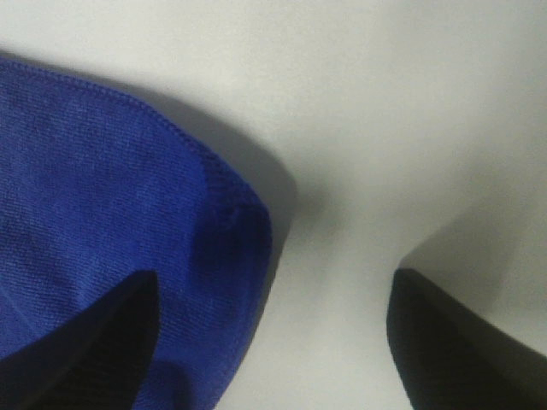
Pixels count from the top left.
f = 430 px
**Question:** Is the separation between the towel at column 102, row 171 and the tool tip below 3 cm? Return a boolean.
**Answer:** false

